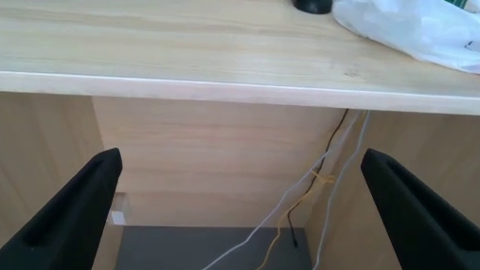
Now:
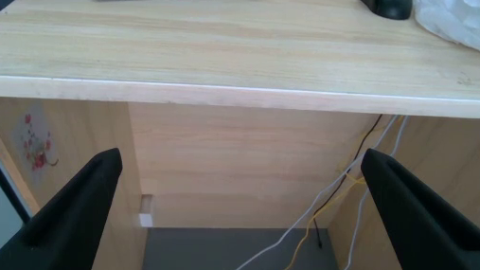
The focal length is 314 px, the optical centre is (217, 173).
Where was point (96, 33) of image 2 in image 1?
out of view
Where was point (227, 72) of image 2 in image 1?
[105, 63]
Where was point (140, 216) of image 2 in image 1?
[112, 214]
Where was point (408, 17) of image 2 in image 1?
[328, 12]
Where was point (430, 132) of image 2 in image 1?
[388, 129]
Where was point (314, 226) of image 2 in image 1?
[289, 225]
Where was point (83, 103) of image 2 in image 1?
[23, 99]
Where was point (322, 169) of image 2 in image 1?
[292, 167]
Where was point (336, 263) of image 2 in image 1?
[311, 262]
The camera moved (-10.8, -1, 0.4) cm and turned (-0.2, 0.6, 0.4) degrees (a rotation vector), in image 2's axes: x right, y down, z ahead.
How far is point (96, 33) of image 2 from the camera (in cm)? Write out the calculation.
Match in image 1: out of view, so can't triangulate
Depth ≈ 29.6 cm
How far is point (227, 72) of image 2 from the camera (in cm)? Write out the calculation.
Match in image 1: (105, 63)
Lens distortion: small
Without the rotation = (105, 63) rotated by (0.2, -0.6, -0.4) degrees = (100, 62)
Disparity in x = 100 − 227 = -127 px
Pixels from centre = 100 − 217 = -117 px
Depth = (focal length × move right − pixels from centre × move ahead) ÷ disparity = (314 × (-10.8) − (-117) × 0.4) ÷ (-127) = (-3391.2 − (-46.8)) ÷ (-127) = -3344.4 ÷ (-127) = 26.3 cm
